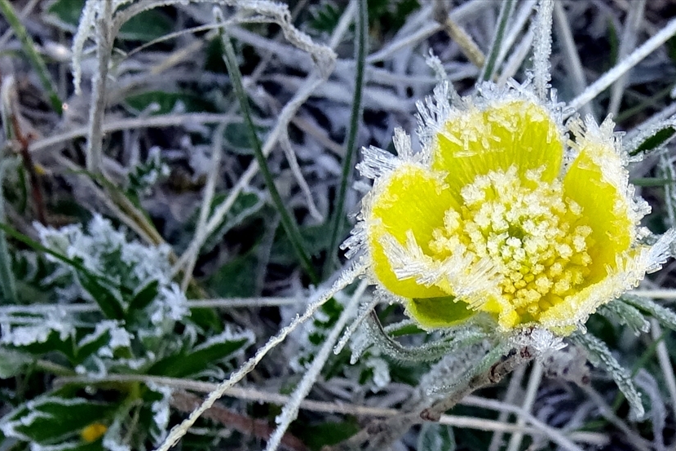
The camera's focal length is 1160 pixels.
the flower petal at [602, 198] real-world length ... 1.1 cm
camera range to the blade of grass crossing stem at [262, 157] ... 11.3 cm
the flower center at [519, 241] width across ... 1.1 cm
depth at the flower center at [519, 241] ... 8.7 cm
